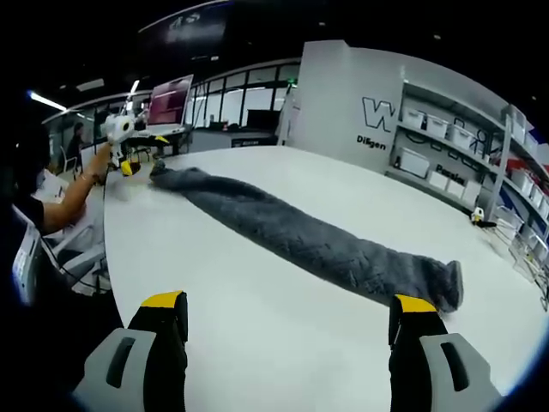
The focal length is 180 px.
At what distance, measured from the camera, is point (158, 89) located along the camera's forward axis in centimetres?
57.3

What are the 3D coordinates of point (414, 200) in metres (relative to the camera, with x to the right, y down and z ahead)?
(0.562, -0.059, 0.636)

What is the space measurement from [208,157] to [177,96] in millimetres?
328

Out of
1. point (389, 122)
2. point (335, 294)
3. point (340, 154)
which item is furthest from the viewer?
point (340, 154)

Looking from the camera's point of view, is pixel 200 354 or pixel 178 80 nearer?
pixel 200 354

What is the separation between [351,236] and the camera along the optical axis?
0.272m

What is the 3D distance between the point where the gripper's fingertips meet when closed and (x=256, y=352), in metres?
0.077

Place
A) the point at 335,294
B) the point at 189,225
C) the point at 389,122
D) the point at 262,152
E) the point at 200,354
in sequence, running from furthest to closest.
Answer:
the point at 389,122 → the point at 262,152 → the point at 189,225 → the point at 335,294 → the point at 200,354

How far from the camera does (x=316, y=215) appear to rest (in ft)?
1.237

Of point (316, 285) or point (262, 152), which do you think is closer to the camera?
point (316, 285)

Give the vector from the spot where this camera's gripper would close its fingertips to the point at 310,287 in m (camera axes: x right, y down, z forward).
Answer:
(0.021, 0.034, 0.080)

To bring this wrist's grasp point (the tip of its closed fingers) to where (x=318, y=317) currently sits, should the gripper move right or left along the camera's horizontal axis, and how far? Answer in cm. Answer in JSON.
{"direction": "right", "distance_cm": 2.5}

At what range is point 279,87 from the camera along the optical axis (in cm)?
334.1

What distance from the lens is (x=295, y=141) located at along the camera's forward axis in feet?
9.383

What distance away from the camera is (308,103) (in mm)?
2526

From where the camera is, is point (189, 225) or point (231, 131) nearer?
point (189, 225)

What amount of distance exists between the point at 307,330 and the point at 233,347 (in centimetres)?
7.4

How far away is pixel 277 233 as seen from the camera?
26.8 centimetres

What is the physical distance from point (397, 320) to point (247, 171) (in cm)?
59.4

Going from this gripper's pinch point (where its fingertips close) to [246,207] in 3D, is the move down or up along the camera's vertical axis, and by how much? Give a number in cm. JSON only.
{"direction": "up", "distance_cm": 6.7}

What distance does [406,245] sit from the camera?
0.315 metres

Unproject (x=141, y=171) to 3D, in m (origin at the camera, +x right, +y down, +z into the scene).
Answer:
(-0.526, -0.158, 0.502)

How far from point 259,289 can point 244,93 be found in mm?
5033

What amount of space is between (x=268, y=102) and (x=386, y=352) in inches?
175.78

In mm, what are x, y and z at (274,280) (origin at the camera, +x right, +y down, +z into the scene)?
(-13, 80, 210)

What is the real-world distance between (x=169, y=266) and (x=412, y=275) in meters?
0.325

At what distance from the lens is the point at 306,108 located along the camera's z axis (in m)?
2.571
